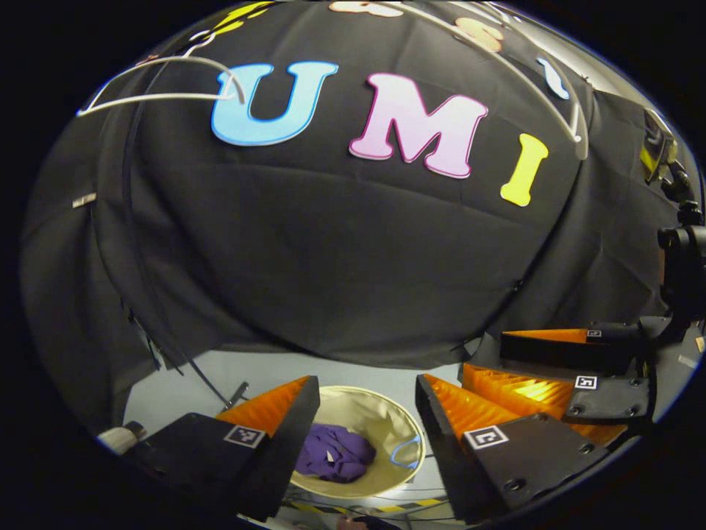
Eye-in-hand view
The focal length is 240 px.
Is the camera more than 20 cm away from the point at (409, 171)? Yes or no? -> Yes.
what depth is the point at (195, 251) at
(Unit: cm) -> Estimated at 54.5 cm.
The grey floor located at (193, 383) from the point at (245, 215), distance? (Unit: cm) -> Best guess: 80.7 cm.
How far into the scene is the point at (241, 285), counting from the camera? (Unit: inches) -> The point at (241, 285) sits about 24.2 in away.
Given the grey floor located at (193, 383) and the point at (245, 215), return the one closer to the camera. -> I'd say the point at (245, 215).
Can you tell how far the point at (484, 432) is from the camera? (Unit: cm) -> The depth is 6.5 cm.
